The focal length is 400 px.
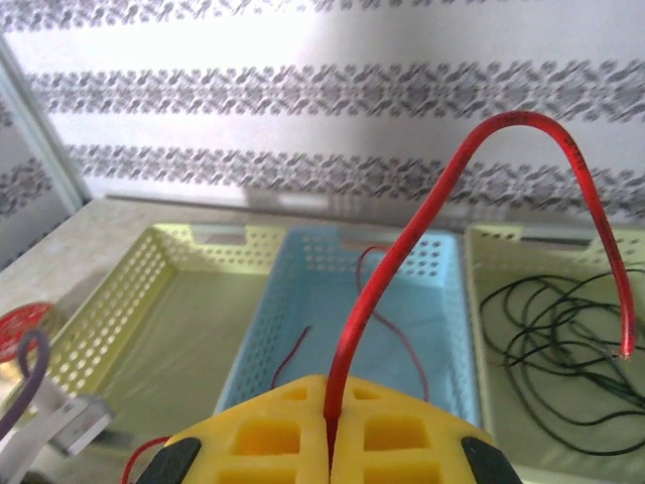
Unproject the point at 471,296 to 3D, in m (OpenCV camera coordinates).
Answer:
(0.150, 0.051, 0.399)

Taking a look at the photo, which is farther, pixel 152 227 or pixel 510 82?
pixel 152 227

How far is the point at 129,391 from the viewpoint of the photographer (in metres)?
0.447

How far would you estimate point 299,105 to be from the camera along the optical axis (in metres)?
0.578

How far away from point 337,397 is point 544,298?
48.9cm

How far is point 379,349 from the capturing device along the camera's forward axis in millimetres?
454

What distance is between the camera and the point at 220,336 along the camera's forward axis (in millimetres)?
494

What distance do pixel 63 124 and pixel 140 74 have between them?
233 mm

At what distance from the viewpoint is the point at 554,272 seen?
49.4cm

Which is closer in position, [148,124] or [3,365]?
[3,365]

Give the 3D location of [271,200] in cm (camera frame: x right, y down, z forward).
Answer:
(-9.1, -8.2, 70.6)

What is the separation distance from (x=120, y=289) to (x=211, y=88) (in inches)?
12.82

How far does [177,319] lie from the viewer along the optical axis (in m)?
0.524

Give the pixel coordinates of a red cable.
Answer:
[423,217]

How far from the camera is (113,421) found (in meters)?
0.420

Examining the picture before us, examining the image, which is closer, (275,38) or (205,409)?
(205,409)

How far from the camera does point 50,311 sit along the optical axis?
50.8 centimetres

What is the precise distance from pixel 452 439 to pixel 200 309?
50.9cm

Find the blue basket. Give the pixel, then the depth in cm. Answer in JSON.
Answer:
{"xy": [302, 333], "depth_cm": 48.0}
